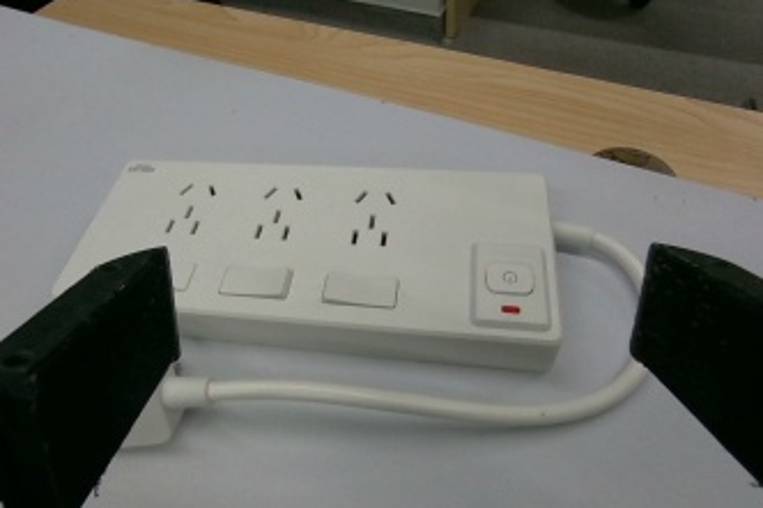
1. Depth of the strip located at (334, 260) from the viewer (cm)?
21.1 centimetres
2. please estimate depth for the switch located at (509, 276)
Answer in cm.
19.4 centimetres
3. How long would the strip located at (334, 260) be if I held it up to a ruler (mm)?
209 millimetres
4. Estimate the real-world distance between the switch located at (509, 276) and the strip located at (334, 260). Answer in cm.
7.1 centimetres
